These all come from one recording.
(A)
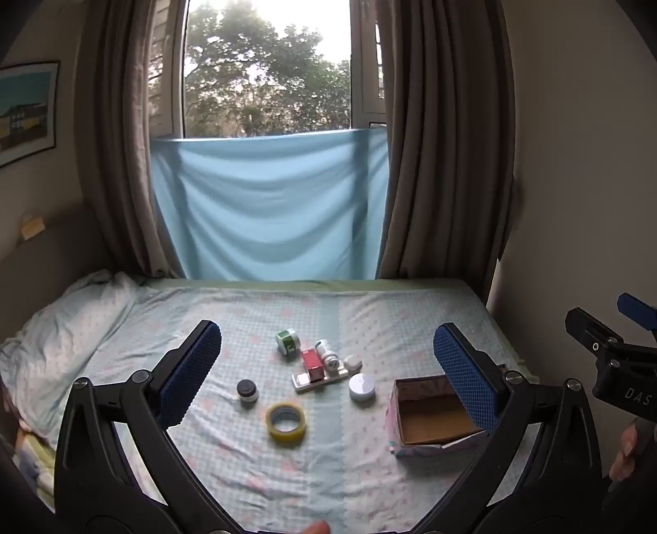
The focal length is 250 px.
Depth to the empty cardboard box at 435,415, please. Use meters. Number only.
0.505
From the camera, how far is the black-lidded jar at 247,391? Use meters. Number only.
0.560
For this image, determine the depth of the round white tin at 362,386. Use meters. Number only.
0.586
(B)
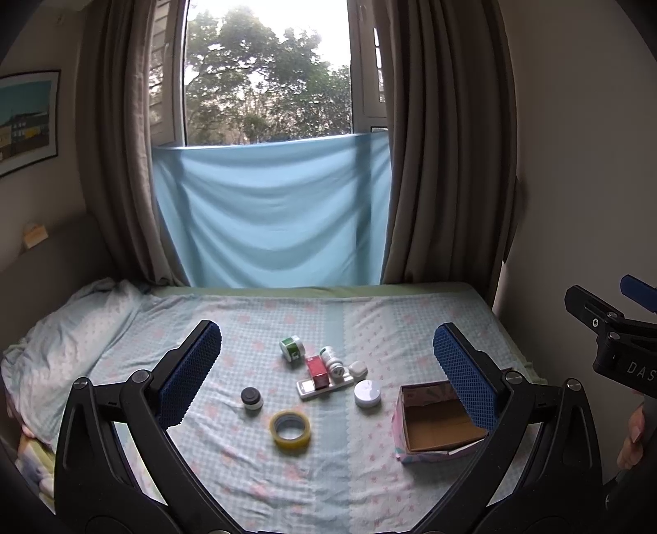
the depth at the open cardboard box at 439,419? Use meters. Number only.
0.489
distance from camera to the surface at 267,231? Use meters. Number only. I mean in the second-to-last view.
1.233
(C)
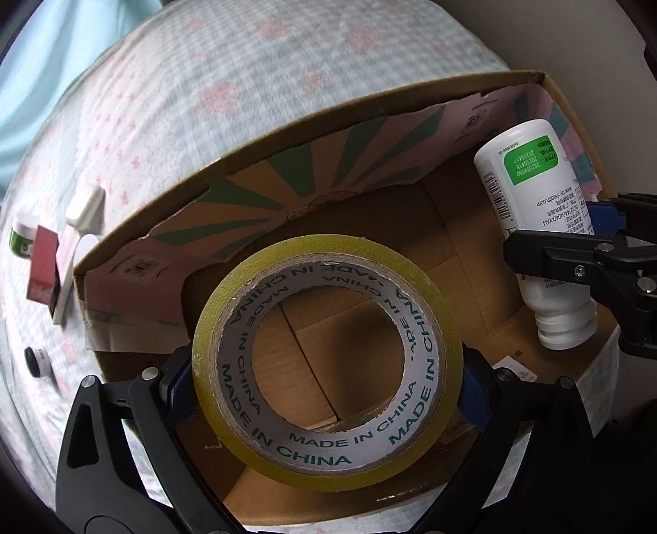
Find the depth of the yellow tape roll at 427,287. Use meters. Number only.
0.085
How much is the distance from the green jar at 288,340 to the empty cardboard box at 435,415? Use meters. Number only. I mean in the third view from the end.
0.471
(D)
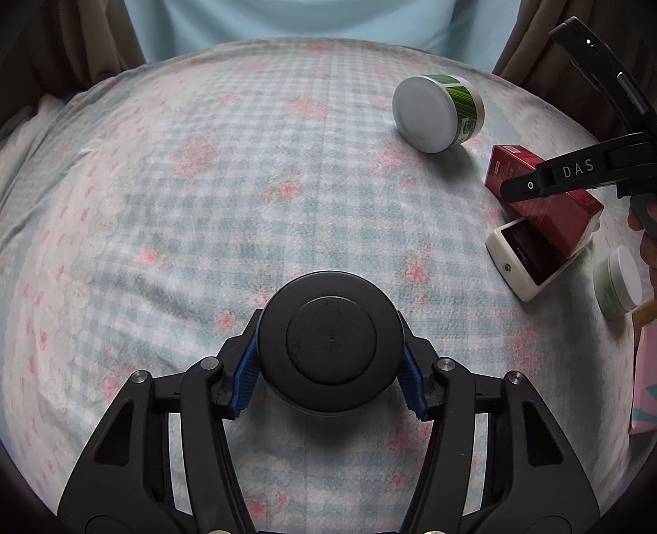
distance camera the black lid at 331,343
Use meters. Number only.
0.076
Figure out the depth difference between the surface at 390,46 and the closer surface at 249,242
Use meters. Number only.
0.187
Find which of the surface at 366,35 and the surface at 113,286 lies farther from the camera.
surface at 366,35
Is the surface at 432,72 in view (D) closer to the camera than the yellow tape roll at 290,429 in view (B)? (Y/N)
Y
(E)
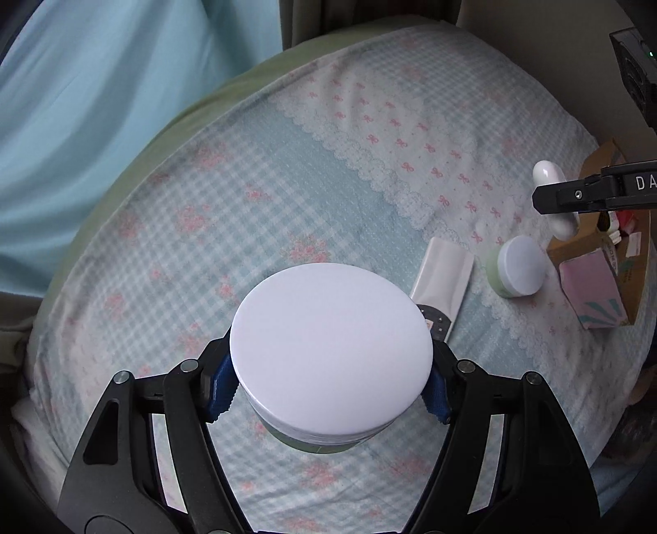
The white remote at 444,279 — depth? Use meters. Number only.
0.246
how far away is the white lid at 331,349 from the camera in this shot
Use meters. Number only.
0.074
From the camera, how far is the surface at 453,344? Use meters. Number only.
0.242
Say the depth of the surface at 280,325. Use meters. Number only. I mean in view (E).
0.078
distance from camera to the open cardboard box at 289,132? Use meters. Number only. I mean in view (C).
0.089
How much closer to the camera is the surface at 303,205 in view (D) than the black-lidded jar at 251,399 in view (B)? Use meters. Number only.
0.388
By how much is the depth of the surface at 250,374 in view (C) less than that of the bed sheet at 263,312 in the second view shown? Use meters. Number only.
0.834
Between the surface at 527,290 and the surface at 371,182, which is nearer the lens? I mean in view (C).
surface at 527,290
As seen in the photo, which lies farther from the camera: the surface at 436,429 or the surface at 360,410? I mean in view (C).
surface at 360,410
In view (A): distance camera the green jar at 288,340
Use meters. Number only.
0.715
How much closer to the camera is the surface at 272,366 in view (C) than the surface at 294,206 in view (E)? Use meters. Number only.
0.118
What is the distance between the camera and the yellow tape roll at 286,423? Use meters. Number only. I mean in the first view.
0.520
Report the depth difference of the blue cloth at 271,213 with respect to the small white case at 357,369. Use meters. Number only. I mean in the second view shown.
0.524
